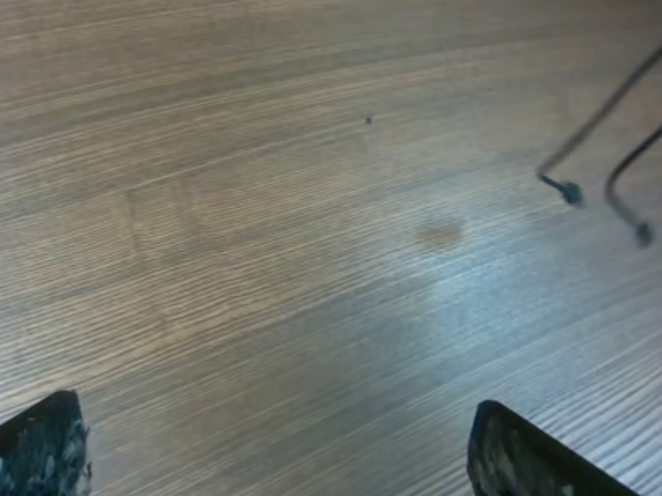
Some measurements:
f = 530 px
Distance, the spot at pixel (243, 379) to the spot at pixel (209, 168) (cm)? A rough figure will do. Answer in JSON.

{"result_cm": 13}

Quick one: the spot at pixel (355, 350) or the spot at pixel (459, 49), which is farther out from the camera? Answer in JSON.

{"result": "spot at pixel (459, 49)"}

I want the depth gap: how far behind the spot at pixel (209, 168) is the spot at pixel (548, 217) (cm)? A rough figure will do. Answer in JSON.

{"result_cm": 11}

